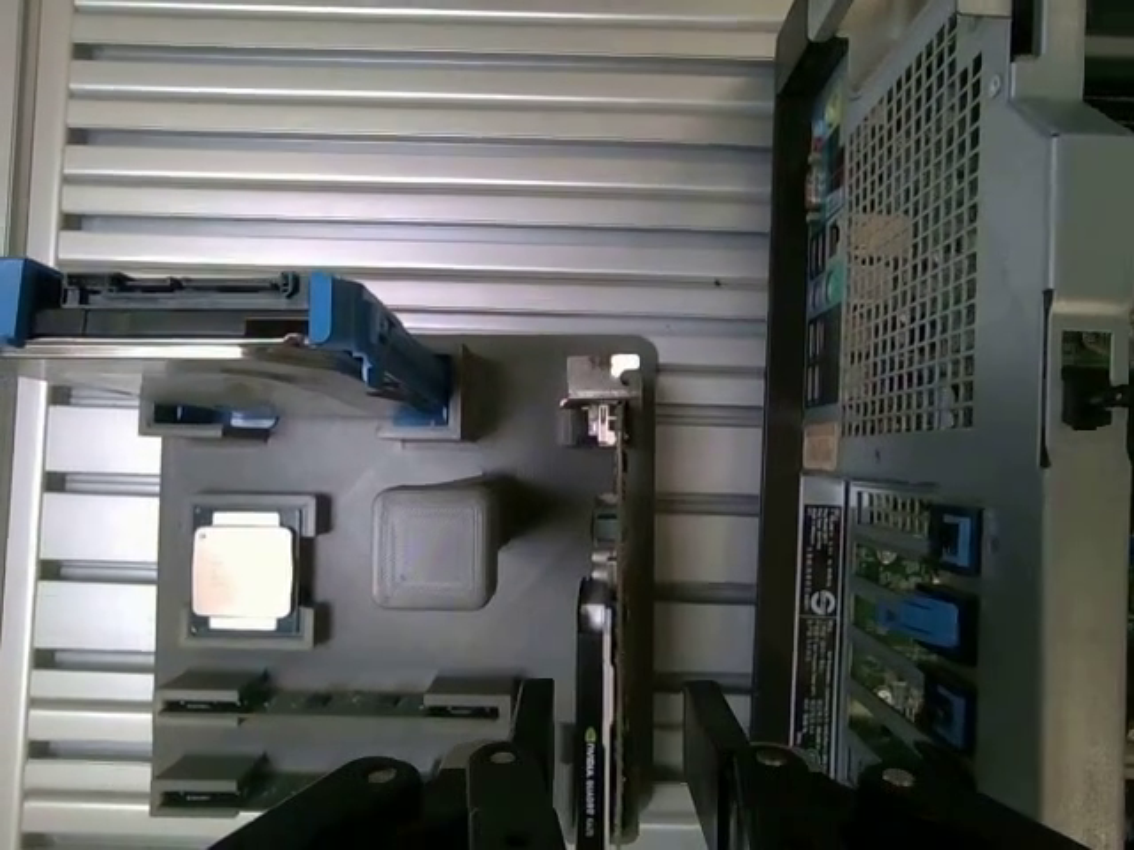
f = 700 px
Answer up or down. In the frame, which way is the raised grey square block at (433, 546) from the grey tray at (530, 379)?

down

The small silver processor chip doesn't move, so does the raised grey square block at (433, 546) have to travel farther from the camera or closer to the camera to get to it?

farther

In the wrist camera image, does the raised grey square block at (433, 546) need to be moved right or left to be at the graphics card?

right

